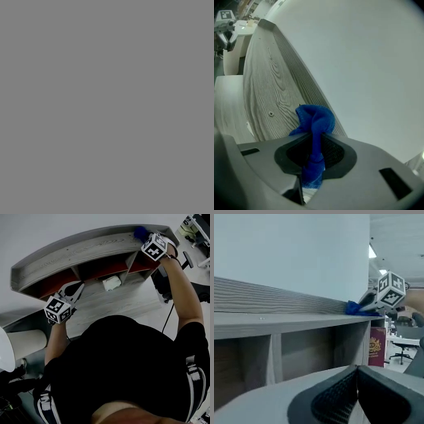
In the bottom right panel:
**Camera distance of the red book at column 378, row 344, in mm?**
around 505 millimeters

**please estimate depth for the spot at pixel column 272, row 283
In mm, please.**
around 267 millimeters

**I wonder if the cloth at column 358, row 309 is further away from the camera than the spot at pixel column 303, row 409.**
yes

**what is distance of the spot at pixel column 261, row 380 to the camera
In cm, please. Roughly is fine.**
around 15 centimeters

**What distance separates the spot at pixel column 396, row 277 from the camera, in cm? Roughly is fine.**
around 30 centimeters

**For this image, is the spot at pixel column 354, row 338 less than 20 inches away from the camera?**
yes

